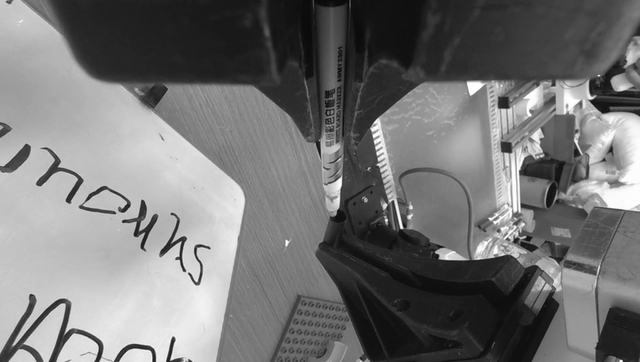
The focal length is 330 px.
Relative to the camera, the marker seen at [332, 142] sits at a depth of 139 mm.
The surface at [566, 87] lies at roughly 888 mm from the camera.
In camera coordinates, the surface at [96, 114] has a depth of 275 mm.
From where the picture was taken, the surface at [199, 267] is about 301 mm away.
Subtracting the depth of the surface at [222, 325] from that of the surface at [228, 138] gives 121 mm.
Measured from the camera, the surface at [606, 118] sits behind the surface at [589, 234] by 2425 mm.
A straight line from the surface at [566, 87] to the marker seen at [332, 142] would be 1027 mm long.
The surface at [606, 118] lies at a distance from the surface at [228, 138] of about 3180 mm.
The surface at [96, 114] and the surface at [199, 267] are 160 mm apart.
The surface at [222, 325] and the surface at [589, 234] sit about 283 mm from each other.
